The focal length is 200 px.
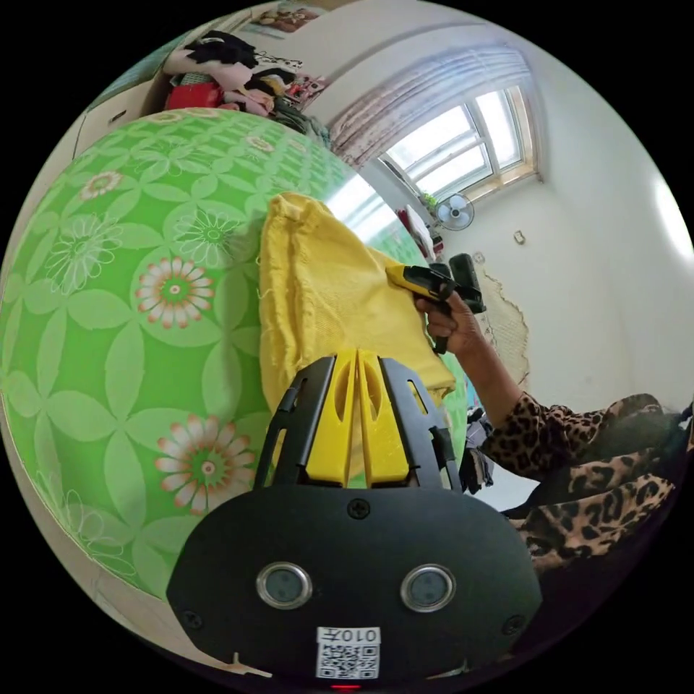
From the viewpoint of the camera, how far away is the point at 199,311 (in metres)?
0.142

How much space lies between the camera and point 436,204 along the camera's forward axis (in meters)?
2.212

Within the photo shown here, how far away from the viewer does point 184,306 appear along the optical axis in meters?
0.133

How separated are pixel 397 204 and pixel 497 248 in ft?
5.172

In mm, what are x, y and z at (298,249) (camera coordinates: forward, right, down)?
(183, -50, -104)

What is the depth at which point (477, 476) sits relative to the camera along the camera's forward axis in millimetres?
922

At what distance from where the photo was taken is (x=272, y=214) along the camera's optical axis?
0.555 ft

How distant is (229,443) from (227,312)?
0.110 m

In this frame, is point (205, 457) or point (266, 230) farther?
point (266, 230)

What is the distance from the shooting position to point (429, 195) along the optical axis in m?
2.157

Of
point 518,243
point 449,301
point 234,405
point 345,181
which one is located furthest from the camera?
point 518,243

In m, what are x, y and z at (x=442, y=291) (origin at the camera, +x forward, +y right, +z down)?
(0.287, 0.144, -0.096)

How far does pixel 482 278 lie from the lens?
7.930ft

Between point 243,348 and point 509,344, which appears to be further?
point 509,344

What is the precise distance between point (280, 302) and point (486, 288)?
3111 mm

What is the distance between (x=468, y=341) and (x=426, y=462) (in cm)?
29.7

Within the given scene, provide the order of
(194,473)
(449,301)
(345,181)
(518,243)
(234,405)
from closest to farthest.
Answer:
(194,473)
(234,405)
(449,301)
(345,181)
(518,243)

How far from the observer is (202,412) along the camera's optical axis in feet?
0.407

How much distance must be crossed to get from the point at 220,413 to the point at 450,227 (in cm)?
292.0

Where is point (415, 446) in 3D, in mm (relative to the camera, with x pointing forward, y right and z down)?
(69, 24, 34)

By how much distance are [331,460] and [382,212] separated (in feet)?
2.609

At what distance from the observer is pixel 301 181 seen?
32.2 centimetres

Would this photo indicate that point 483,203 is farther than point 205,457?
Yes
